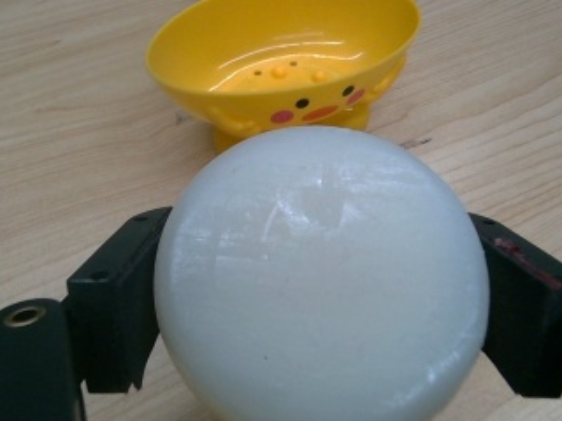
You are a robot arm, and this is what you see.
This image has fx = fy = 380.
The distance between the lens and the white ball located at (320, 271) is 6.8 cm.
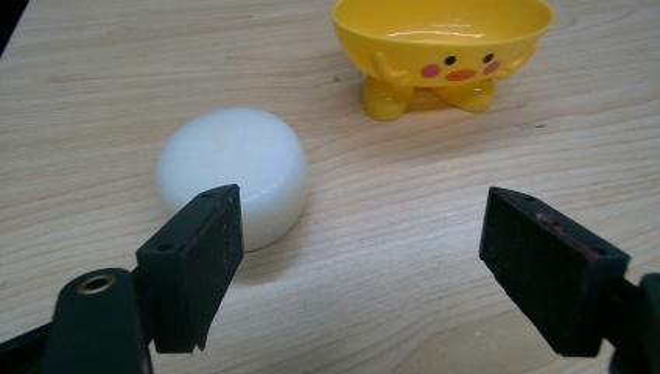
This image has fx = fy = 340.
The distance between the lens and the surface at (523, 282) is 7.9 cm.
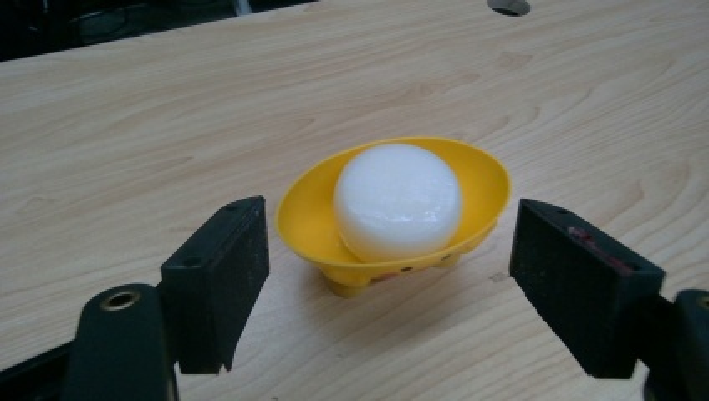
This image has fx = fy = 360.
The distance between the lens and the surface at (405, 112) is 30.6 cm.
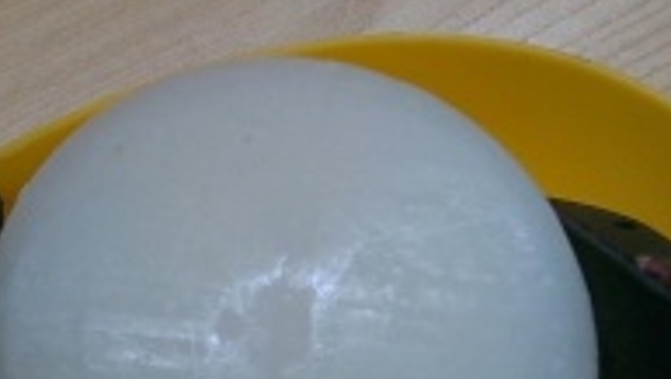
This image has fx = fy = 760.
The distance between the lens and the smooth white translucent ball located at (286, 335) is 6.8 cm.
